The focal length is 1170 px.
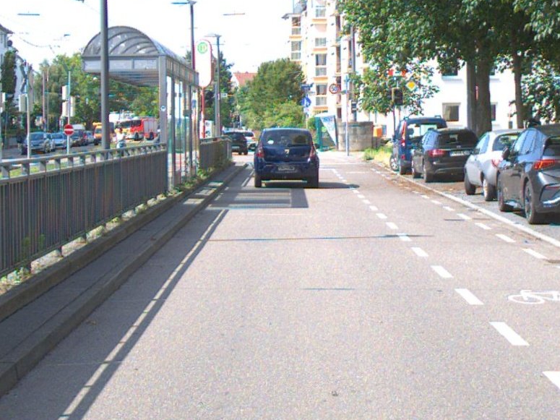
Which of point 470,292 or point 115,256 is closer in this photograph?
point 470,292

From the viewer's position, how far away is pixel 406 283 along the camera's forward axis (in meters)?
12.0

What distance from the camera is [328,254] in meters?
14.6

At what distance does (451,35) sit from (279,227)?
1602cm

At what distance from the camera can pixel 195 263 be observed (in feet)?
44.2

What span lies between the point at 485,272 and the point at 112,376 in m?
6.47

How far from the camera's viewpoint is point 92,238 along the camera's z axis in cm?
1331

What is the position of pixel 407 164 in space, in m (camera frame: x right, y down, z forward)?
(4.20, -1.42, 38.29)

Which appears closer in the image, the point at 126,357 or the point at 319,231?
the point at 126,357

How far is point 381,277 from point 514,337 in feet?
12.3

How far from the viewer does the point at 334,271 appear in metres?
13.0

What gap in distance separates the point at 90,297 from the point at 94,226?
11.7 feet

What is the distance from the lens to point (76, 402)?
6885 millimetres

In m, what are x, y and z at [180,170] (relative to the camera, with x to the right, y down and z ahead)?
(-2.07, -0.78, 24.28)

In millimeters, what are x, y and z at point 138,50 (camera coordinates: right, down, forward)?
(-3335, -3564, 27355)

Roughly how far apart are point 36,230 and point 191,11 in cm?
2112

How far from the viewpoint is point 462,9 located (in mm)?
28382

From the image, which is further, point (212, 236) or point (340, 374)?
point (212, 236)

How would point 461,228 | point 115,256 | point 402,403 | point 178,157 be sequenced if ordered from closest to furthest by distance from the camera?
point 402,403 → point 115,256 → point 461,228 → point 178,157

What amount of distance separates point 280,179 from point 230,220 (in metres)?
10.7

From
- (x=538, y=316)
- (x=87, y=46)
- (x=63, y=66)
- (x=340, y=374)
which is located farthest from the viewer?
(x=63, y=66)

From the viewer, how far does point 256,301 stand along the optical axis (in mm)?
10582

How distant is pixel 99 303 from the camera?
33.0 ft
